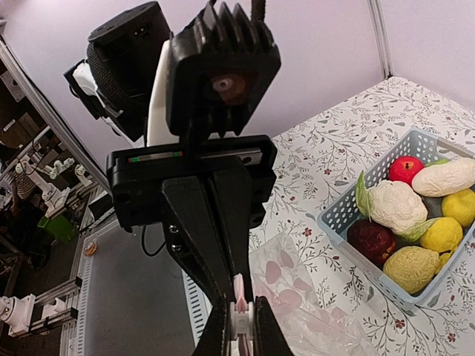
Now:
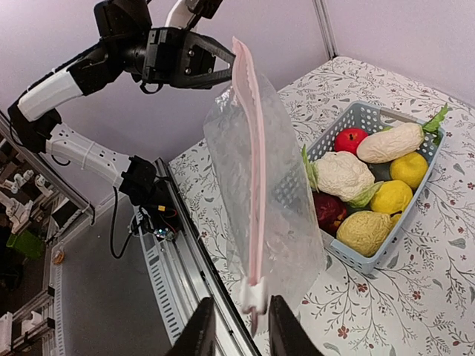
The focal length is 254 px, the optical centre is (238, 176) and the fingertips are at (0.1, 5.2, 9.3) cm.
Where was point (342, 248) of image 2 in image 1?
[388, 283]
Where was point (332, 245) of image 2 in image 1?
[380, 279]
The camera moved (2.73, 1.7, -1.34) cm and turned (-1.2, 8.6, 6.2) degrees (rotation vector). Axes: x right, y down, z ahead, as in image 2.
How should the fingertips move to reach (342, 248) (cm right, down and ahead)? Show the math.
Same point in image 1: (388, 283)
Lens distortion: too large to triangulate
Estimated depth ≈ 30.3 cm
Right of the camera ≈ 13.6 cm
Down from the camera ≈ 9.4 cm
From the fingertips = (right, down, depth) - fingertips = (13.6, 9.4, 30.3) - (0.1, 5.2, 9.3) = (13.5, 4.2, 21.0) cm
Between the fingers? no
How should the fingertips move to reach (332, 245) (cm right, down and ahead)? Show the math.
Same point in image 1: (380, 279)
Lens distortion: too large to triangulate
Estimated depth ≈ 31.2 cm
Right of the camera ≈ 12.5 cm
Down from the camera ≈ 9.1 cm
From the fingertips = (right, down, depth) - fingertips = (12.5, 9.1, 31.2) - (0.1, 5.2, 9.3) = (12.4, 3.9, 21.9) cm
Between the fingers? no
